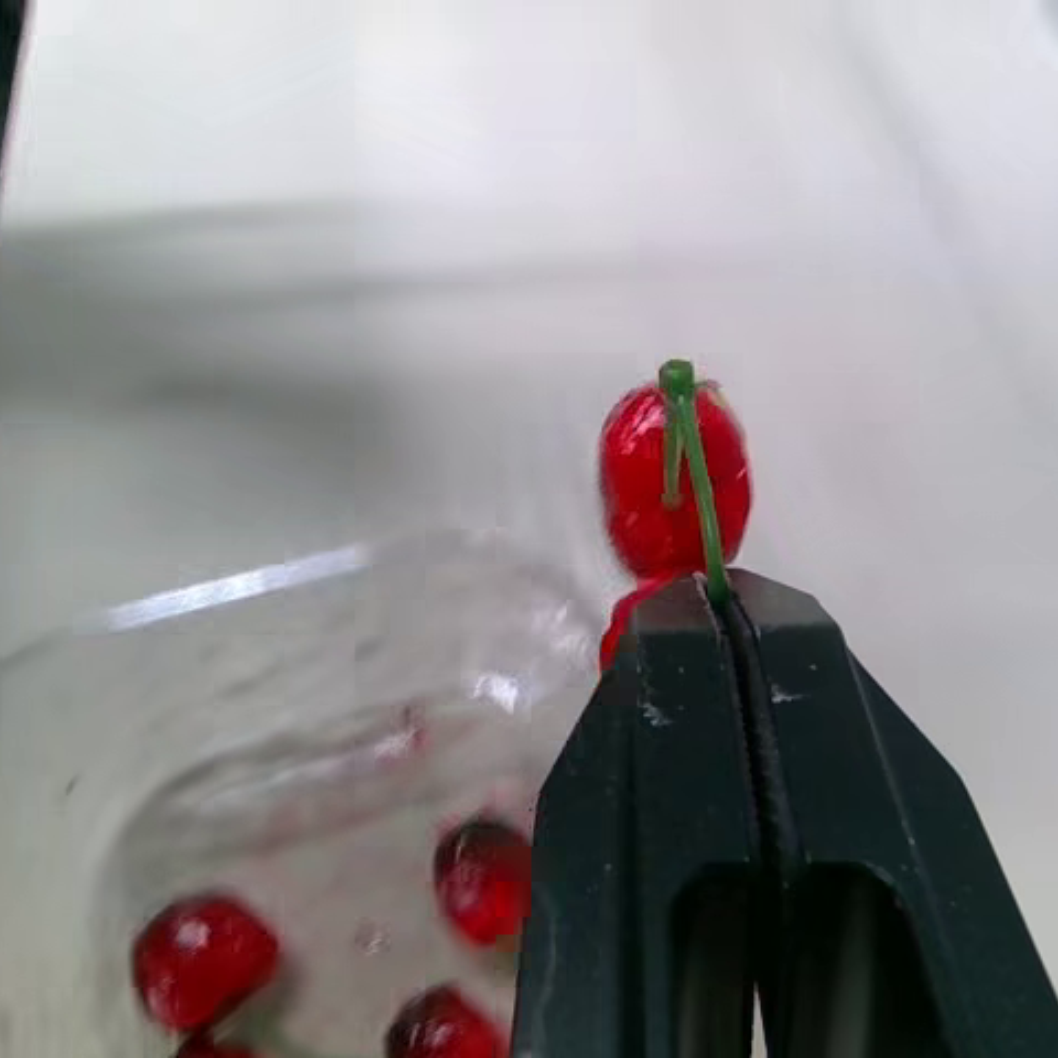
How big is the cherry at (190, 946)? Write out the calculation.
Physical size ≈ 3.0 cm
Opposite edges: (163, 910), (234, 1005)
Apparent size = sqrt((234 - 163)^2 + (1005 - 910)^2) = 119 px
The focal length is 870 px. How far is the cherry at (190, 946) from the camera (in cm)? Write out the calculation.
Depth = focal length * physical size / apparent size = 870 * 3.0 / 119 = 21.9 cm
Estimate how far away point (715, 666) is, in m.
0.071
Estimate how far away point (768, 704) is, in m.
0.067
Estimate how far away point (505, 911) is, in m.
0.208
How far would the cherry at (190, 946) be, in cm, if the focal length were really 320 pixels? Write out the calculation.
Depth = focal length * physical size / apparent size = 320 * 3.0 / 119 = 8.1 cm
